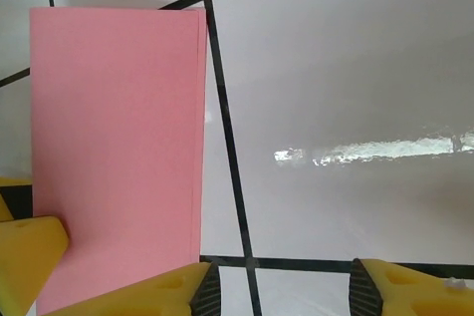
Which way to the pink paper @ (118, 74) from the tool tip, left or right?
Going by the photo, left.
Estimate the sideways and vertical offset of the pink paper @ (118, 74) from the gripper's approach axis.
Go 0.067 m to the left and 0.023 m up.
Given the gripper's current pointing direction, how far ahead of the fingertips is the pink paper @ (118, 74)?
That'd be 0.087 m.
